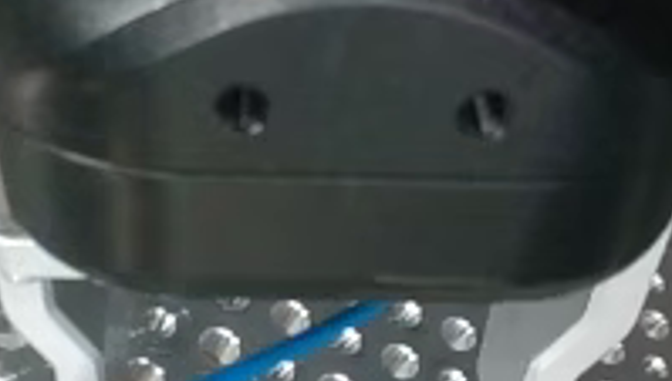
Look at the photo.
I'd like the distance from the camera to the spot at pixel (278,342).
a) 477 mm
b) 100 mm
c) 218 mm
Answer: c
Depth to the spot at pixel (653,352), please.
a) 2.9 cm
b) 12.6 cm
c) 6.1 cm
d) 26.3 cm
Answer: d
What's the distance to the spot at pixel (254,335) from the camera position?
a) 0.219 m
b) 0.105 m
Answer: a
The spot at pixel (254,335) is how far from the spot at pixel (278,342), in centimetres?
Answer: 0.5 cm
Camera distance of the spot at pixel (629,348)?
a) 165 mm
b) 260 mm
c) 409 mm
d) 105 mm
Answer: b
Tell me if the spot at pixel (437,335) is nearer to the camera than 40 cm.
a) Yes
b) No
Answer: a
